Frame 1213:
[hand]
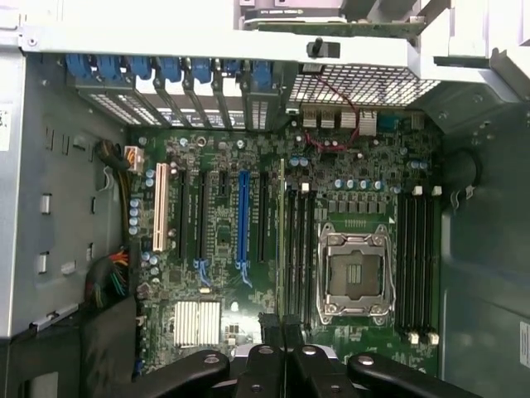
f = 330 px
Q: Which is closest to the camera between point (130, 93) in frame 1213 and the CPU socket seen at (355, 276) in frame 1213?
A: Point (130, 93) in frame 1213.
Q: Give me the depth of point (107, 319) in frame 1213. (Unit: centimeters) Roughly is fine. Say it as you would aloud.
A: Twenty-five centimetres.
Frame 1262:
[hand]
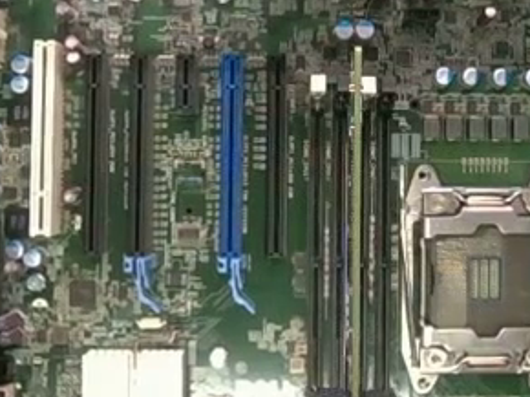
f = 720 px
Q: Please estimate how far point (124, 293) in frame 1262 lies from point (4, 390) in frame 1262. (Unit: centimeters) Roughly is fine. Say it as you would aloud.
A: Seven centimetres.
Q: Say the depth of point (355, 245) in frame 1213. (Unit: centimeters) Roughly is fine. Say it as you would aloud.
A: Thirty-three centimetres.
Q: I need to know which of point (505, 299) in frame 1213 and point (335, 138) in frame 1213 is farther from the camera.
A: Point (335, 138) in frame 1213.
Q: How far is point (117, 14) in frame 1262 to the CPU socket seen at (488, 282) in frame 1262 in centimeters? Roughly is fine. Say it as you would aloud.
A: Twenty-one centimetres.
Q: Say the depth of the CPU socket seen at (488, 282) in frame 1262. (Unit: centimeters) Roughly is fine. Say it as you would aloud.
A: Thirty-two centimetres.
